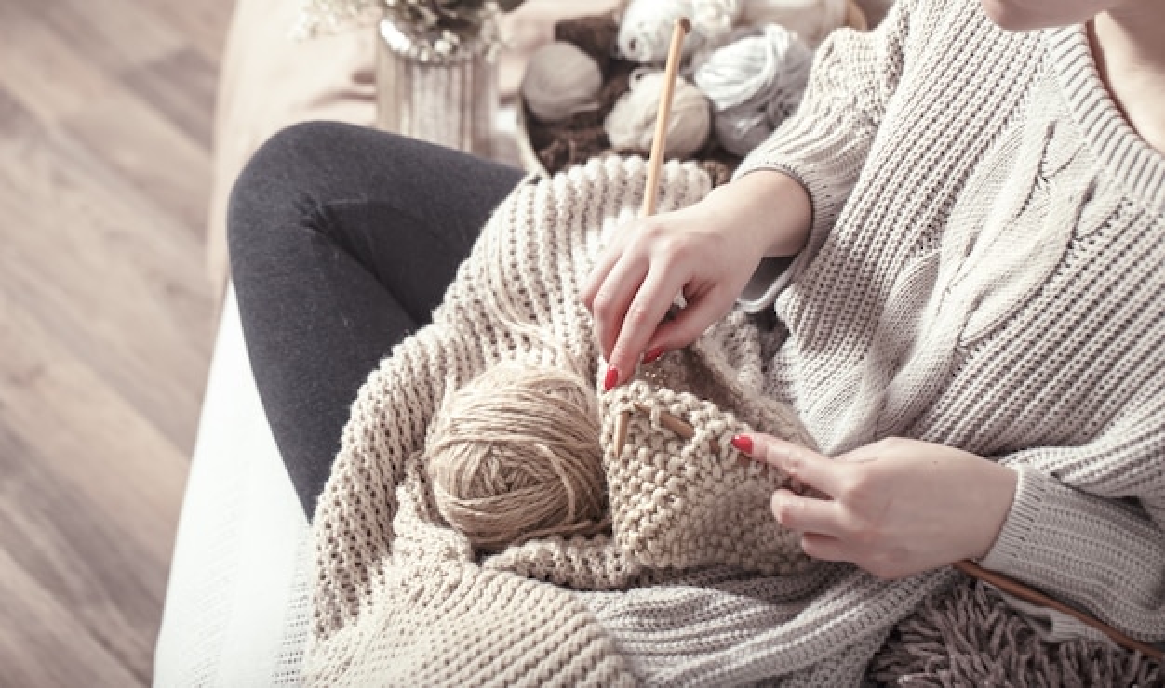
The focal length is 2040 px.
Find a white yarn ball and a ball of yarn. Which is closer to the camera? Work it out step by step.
White yarn ball: pixel (754, 84), depth ≈ 165.8 cm
Ball of yarn: pixel (518, 458), depth ≈ 119.2 cm
Compare the depths: 119.2 < 165.8
Closer to the camera: ball of yarn
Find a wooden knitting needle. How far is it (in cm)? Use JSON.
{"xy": [656, 170], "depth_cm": 123.7}
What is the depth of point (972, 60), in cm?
120.2
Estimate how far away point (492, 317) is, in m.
1.30
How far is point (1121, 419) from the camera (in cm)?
113.4
